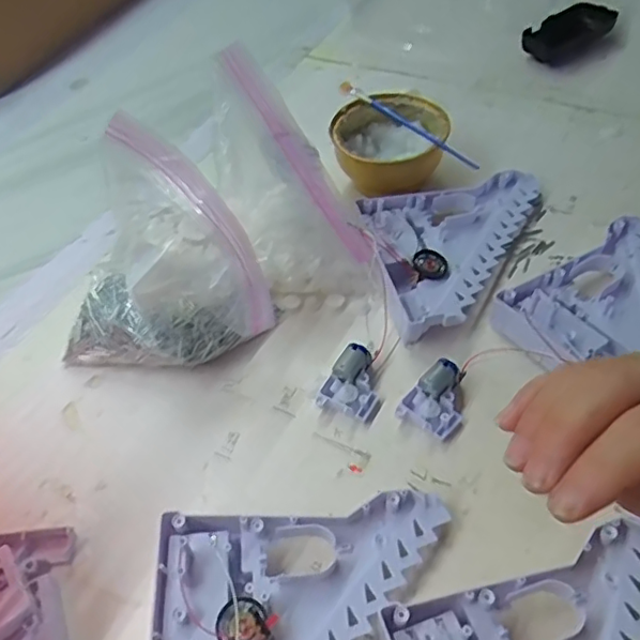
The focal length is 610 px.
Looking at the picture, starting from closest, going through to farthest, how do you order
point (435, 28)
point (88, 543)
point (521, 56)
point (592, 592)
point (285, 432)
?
point (592, 592) < point (88, 543) < point (285, 432) < point (521, 56) < point (435, 28)

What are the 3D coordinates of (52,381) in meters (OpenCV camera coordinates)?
(-0.195, 0.045, 0.448)

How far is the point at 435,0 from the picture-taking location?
2.286 ft

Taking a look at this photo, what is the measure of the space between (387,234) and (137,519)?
269 mm

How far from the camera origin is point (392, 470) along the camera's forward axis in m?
0.379

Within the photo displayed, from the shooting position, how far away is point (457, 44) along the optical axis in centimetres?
68.7

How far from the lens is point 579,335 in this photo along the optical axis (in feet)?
1.319

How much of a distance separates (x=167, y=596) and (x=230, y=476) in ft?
0.275

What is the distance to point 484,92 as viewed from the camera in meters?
0.614

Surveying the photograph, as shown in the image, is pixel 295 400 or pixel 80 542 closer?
pixel 80 542

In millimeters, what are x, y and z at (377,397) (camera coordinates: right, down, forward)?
(38, 52, 410)

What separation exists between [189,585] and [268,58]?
56.6 cm

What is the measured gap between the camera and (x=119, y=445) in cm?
40.3

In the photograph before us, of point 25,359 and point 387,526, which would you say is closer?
point 387,526

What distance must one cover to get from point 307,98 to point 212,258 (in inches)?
14.31

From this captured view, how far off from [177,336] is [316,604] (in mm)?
194

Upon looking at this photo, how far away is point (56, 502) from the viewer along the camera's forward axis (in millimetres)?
384

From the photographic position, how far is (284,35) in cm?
69.5

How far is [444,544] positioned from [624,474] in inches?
7.01

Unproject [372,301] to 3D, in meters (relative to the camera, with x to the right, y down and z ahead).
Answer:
(0.041, -0.014, 0.470)

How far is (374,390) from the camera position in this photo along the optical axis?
415 millimetres

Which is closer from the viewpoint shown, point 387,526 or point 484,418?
point 387,526

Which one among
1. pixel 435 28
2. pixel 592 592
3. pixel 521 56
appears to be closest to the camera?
pixel 592 592
